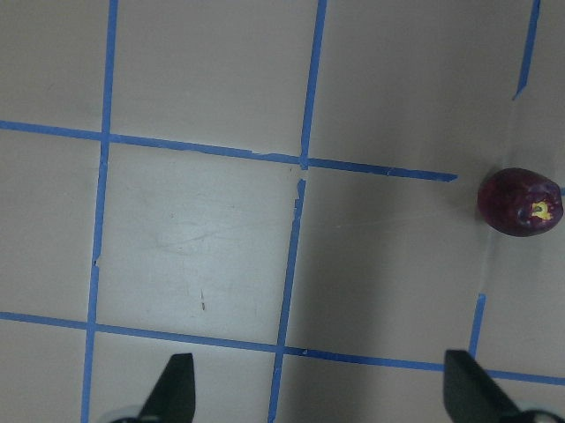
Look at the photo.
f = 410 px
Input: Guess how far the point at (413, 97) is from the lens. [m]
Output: Roughly 0.479 m.
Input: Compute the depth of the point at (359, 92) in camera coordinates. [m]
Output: Roughly 0.479 m.
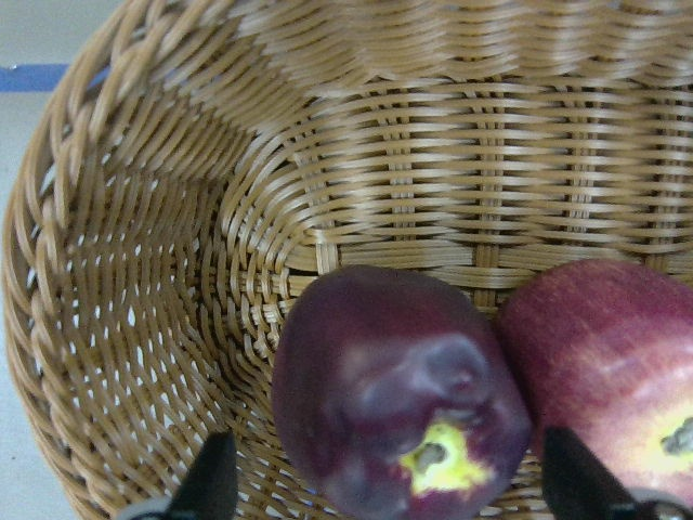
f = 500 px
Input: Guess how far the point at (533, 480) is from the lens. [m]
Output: Roughly 0.220 m.
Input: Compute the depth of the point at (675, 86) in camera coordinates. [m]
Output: Roughly 0.187 m.
